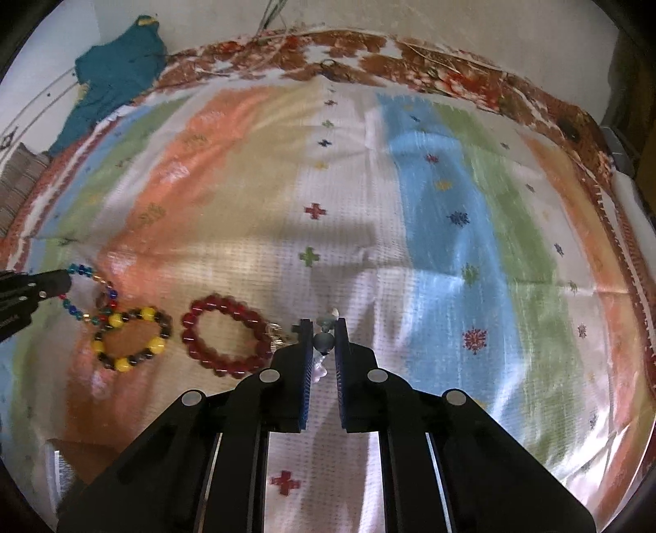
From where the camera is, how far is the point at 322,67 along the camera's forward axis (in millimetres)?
448

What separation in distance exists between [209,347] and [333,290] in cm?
10.4

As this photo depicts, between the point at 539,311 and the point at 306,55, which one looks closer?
the point at 539,311

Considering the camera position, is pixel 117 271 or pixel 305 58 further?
pixel 305 58

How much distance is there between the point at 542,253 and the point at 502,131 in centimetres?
32.3

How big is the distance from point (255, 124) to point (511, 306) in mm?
389

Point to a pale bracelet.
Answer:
(323, 341)

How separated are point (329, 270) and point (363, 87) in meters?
0.423

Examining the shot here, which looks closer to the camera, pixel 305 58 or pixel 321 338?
pixel 321 338

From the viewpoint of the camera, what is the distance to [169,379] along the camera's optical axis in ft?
0.504

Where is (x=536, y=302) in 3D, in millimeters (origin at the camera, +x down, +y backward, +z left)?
(35, -190, -214)

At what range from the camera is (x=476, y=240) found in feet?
0.704

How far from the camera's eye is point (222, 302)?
0.183 metres

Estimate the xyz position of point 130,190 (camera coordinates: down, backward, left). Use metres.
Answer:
(-0.104, -0.248, 0.263)

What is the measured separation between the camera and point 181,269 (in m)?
0.191

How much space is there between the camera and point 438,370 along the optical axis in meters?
0.163

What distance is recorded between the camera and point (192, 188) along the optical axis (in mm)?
247

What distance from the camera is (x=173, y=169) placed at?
0.263 metres
